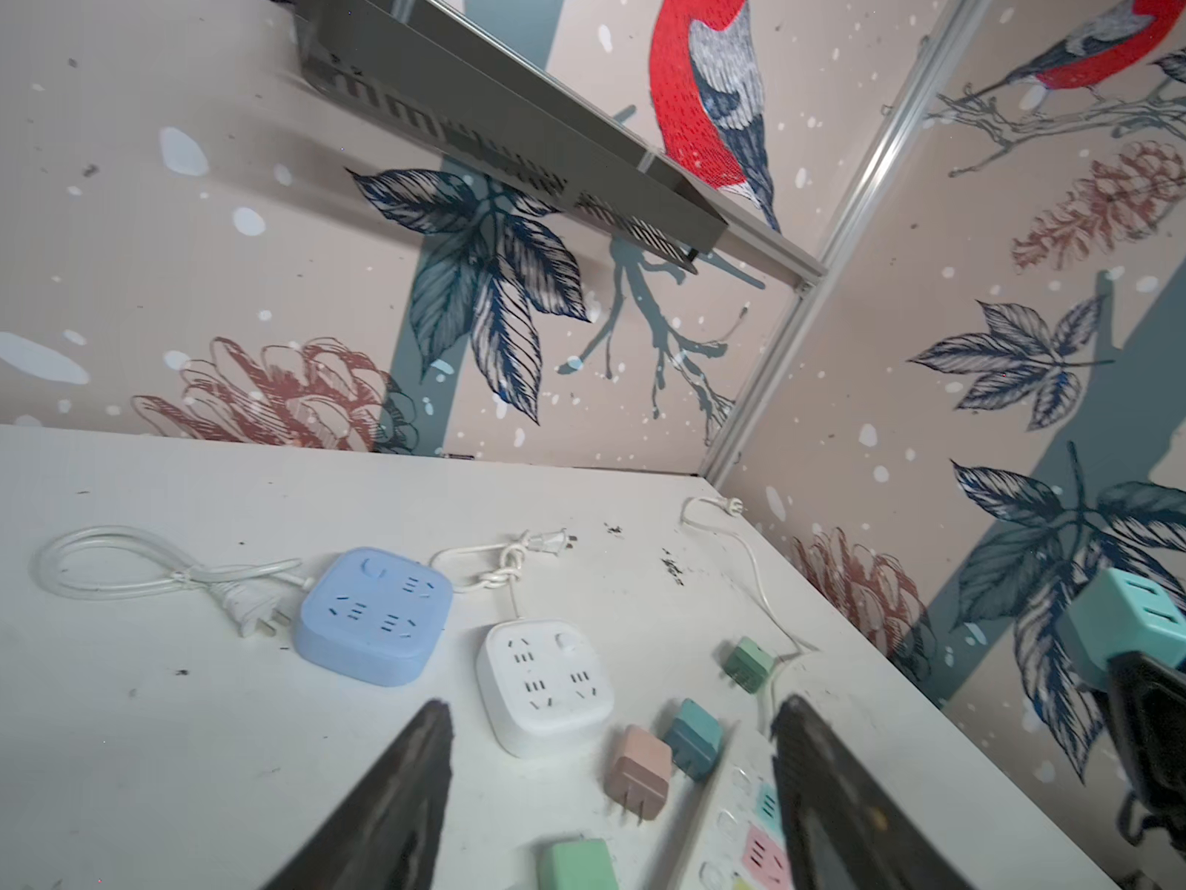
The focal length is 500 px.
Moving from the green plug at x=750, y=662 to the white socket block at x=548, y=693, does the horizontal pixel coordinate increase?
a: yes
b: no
b
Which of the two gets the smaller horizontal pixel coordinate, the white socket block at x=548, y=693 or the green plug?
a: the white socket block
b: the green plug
a
